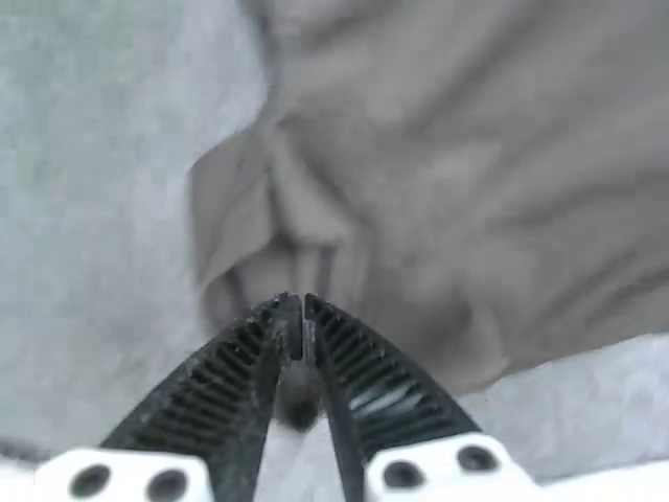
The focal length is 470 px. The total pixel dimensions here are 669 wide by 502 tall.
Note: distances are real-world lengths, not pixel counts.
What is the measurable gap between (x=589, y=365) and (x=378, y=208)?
11.5 centimetres

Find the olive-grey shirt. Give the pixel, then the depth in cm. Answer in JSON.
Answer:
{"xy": [470, 188], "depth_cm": 15.8}

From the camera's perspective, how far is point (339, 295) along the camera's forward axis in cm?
16.5

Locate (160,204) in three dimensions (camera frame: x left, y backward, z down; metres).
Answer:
(0.057, -0.161, -0.014)

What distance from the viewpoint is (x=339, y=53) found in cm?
14.2

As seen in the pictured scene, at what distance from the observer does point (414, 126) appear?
0.489ft

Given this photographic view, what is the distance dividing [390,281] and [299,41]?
8.4cm

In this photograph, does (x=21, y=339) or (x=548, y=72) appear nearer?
(x=548, y=72)

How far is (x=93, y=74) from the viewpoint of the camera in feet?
0.47

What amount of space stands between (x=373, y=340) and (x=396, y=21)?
9.1 cm

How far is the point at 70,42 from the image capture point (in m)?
0.14

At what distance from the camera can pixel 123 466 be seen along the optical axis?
2.88 inches

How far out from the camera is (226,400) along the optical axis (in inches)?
3.59

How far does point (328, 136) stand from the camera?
0.491 feet

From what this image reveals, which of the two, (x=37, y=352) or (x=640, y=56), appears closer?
(x=640, y=56)

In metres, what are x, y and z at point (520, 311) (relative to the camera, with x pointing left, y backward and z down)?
(-0.069, -0.173, 0.024)

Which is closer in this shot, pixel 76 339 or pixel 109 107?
pixel 109 107

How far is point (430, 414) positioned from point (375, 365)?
0.02m
